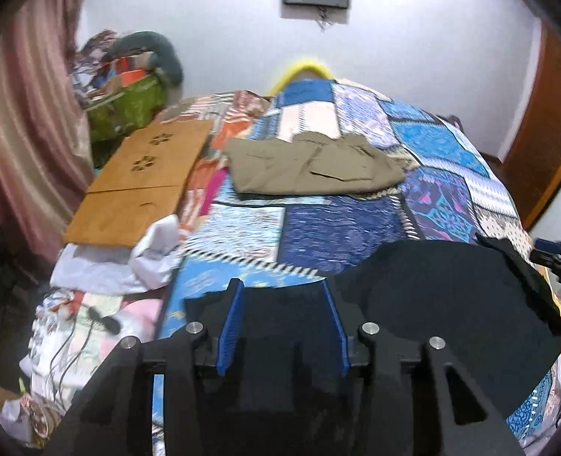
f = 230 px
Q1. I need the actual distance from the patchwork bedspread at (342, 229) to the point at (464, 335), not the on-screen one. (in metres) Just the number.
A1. 0.227

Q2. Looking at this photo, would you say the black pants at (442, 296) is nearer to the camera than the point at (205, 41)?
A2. Yes.

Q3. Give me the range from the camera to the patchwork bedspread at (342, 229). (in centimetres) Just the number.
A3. 33.3

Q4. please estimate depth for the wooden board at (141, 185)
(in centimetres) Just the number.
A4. 48.7

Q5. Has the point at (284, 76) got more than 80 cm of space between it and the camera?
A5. Yes.

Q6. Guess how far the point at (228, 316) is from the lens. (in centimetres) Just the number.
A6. 8.7

